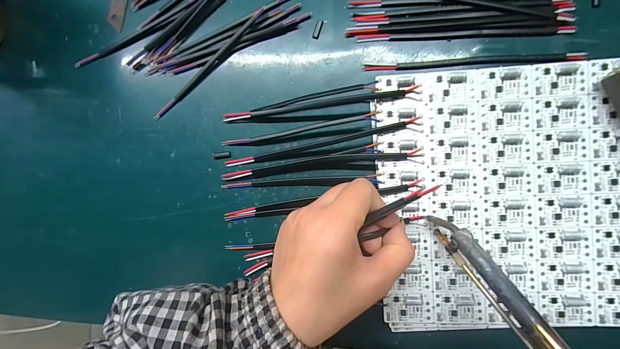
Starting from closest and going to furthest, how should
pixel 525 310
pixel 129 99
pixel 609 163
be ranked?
1. pixel 525 310
2. pixel 609 163
3. pixel 129 99

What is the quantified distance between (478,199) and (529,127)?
6.9 cm

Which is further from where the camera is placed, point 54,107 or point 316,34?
point 54,107

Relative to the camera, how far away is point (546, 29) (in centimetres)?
23.2

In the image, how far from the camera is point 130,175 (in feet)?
0.891

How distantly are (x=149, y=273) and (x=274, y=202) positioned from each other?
5.57 inches

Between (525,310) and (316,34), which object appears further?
(316,34)

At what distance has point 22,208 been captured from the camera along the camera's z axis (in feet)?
0.919

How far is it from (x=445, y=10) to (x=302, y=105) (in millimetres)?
145

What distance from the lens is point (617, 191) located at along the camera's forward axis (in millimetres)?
214

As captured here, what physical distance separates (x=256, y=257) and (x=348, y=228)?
0.122m

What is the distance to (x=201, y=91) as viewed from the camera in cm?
26.5

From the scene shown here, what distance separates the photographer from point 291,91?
25.7cm

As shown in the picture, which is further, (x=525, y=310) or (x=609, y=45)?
(x=609, y=45)

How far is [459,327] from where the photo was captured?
237 millimetres

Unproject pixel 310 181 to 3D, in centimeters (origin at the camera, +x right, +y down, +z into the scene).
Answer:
(0.0, 0.7, 25.6)

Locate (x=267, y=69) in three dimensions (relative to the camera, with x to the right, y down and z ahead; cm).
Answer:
(-3.9, -9.7, 25.8)

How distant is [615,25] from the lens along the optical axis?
8.93 inches

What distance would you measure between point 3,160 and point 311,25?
33.3 cm

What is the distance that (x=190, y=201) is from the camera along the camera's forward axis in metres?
0.266

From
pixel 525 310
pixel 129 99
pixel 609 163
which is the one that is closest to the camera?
pixel 525 310

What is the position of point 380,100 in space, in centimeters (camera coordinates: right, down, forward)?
(5.9, -6.1, 23.2)

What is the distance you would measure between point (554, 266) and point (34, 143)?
0.487 m
